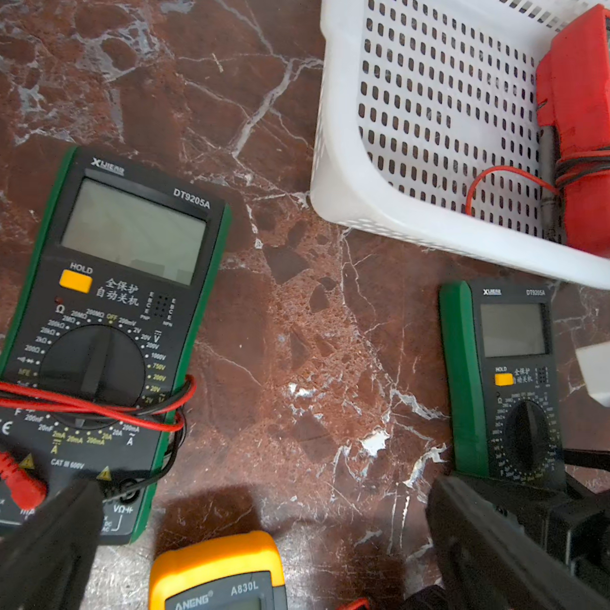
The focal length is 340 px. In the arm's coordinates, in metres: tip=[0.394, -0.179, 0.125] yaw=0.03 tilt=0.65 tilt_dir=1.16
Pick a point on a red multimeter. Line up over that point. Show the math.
Red multimeter: at (603, 72)
Going straight down, the gripper lands at: (204, 416)
Gap right in the image ≈ 0.270 m
Gap up in the image ≈ 0.219 m
Image right, in the arm's axes = (cos(yaw), sin(yaw)) = (cos(0.03), sin(0.03)) = (1.000, 0.030)
Image up, in the arm's axes = (-sin(yaw), cos(yaw)) = (-0.030, 1.000)
Move = gap right × image right + gap up × image up = 0.270 × (1.000, 0.030) + 0.219 × (-0.030, 1.000) = (0.263, 0.227) m
New position = tip + move = (0.394, -0.179) + (0.263, 0.227) = (0.657, 0.048) m
Length of the move = √(0.263² + 0.227²) = 0.347 m
Already lined up (within 0.02 m)? 0.347 ≥ 0.02, so no
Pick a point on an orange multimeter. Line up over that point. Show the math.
Orange multimeter: at (223, 573)
Going straight down, the gripper lands at: (204, 416)
Gap right in the image ≈ 0.007 m
Gap up in the image ≈ -0.066 m
Image right, in the arm's axes = (cos(yaw), sin(yaw)) = (cos(0.03), sin(0.03)) = (1.000, 0.030)
Image up, in the arm's axes = (-sin(yaw), cos(yaw)) = (-0.030, 1.000)
Move = gap right × image right + gap up × image up = 0.007 × (1.000, 0.030) + (-0.066) × (-0.030, 1.000) = (0.009, -0.066) m
New position = tip + move = (0.394, -0.179) + (0.009, -0.066) = (0.403, -0.245) m
Length of the move = √(0.009² + (-0.066)²) = 0.067 m
Already lined up (within 0.02 m)? 0.067 ≥ 0.02, so no
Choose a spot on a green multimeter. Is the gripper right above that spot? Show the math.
Green multimeter: at (497, 341)
Going straight down, the gripper lands at: (204, 416)
Gap right in the image ≈ 0.199 m
Gap up in the image ≈ 0.041 m
Image right, in the arm's axes = (cos(yaw), sin(yaw)) = (cos(0.03), sin(0.03)) = (1.000, 0.030)
Image up, in the arm's axes = (-sin(yaw), cos(yaw)) = (-0.030, 1.000)
Move = gap right × image right + gap up × image up = 0.199 × (1.000, 0.030) + 0.041 × (-0.030, 1.000) = (0.198, 0.047) m
New position = tip + move = (0.394, -0.179) + (0.198, 0.047) = (0.592, -0.132) m
Length of the move = √(0.198² + 0.047²) = 0.204 m
Lined up (within 0.02 m)? 0.204 ≥ 0.02, so no
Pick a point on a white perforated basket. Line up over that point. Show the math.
White perforated basket: at (426, 94)
Going straight down, the gripper lands at: (204, 416)
Gap right in the image ≈ 0.163 m
Gap up in the image ≈ 0.216 m
Image right, in the arm's axes = (cos(yaw), sin(yaw)) = (cos(0.03), sin(0.03)) = (1.000, 0.030)
Image up, in the arm's axes = (-sin(yaw), cos(yaw)) = (-0.030, 1.000)
Move = gap right × image right + gap up × image up = 0.163 × (1.000, 0.030) + 0.216 × (-0.030, 1.000) = (0.157, 0.221) m
New position = tip + move = (0.394, -0.179) + (0.157, 0.221) = (0.551, 0.042) m
Length of the move = √(0.157² + 0.221²) = 0.271 m
Already lined up (within 0.02 m)? 0.271 ≥ 0.02, so no
